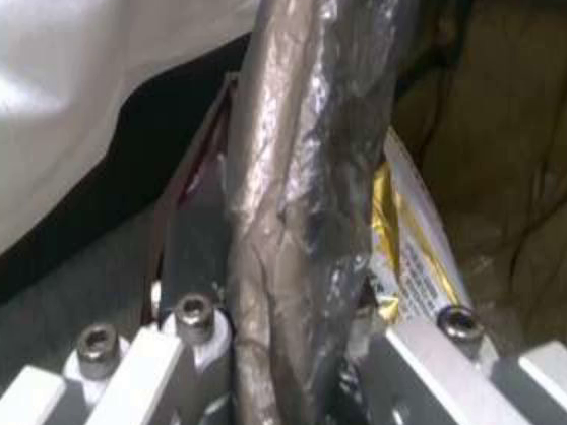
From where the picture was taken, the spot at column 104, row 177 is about 0.274 m away.
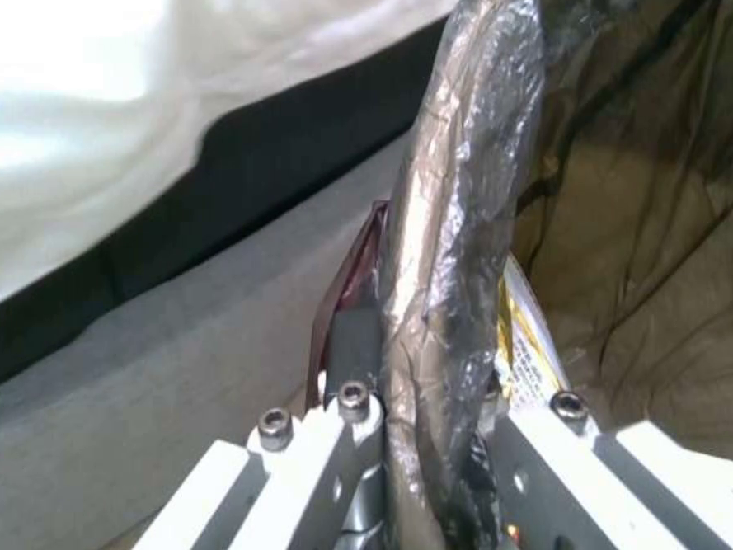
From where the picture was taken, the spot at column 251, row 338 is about 0.370 m away.
